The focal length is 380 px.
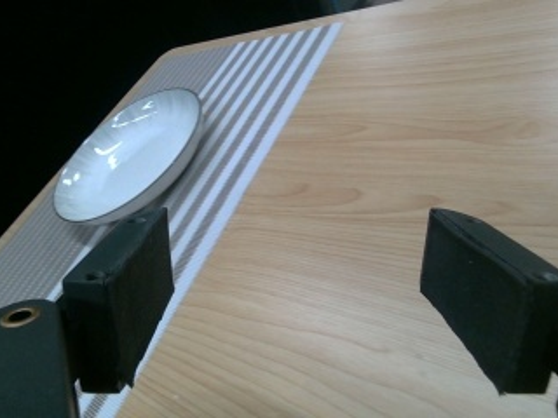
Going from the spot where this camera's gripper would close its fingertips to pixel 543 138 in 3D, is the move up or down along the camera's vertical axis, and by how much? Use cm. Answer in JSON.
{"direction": "up", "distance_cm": 4.7}

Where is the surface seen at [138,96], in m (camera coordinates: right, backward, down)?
(-0.199, -0.529, -0.159)

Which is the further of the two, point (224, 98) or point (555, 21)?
point (224, 98)

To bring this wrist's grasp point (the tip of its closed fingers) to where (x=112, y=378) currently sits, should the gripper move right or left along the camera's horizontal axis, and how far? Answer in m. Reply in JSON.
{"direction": "left", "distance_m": 0.036}

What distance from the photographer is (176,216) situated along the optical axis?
32.2cm

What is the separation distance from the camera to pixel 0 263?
40.2 centimetres

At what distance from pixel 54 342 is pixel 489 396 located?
170mm

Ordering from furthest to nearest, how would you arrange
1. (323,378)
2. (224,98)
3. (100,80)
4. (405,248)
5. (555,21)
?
(100,80) > (224,98) > (555,21) > (405,248) > (323,378)

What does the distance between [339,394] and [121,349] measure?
0.470 ft

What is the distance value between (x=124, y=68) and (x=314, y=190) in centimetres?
71.0

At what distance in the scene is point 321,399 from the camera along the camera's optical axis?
18.6 centimetres

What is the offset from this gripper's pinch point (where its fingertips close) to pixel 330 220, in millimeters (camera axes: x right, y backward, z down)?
(29, -139, 1)

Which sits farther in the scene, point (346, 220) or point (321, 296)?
point (346, 220)

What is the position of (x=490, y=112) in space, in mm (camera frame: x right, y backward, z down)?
(139, -252, -63)

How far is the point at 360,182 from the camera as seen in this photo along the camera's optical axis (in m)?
0.26

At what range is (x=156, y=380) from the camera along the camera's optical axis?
23.1 centimetres

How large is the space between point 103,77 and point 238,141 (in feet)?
1.92

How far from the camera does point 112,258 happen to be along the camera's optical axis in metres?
0.07

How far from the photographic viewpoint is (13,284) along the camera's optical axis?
0.37 m

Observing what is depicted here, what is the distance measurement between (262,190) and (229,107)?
144 mm

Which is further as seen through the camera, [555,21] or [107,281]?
[555,21]

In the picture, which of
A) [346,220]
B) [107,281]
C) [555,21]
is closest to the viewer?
[107,281]

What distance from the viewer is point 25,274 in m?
0.37

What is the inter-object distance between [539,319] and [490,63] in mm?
269

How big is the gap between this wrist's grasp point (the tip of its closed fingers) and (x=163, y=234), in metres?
0.04

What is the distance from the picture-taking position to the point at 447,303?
92 millimetres

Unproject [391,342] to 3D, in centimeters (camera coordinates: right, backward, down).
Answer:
(5.5, -18.9, 6.6)
